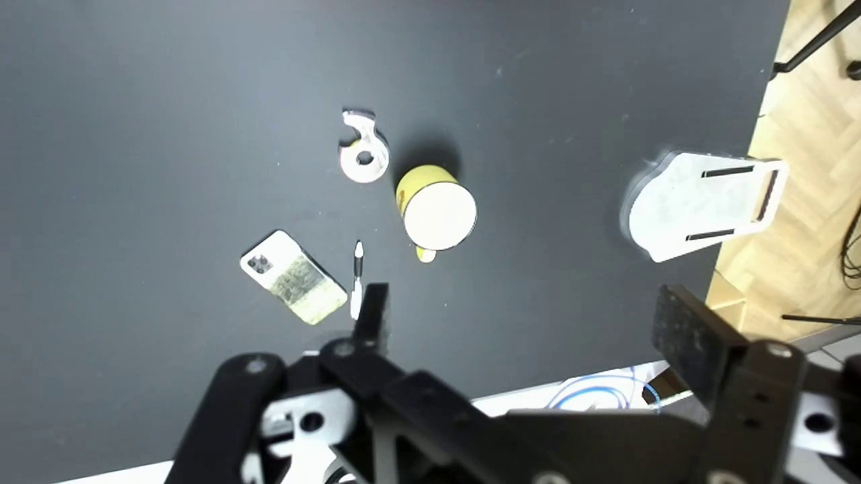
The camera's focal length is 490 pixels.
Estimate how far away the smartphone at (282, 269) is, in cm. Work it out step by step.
Physical span ≈ 14.9 cm
Edge pixels: (257, 244), (329, 314)
Span in pixels = √((329 − 257)² + (314 − 244)²) = 100 px
Depth = focal length × physical span ÷ span in pixels = 490 × 14.9 ÷ 100 = 73.0 cm
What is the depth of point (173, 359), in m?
0.71
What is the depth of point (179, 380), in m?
0.73
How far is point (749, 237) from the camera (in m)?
1.99
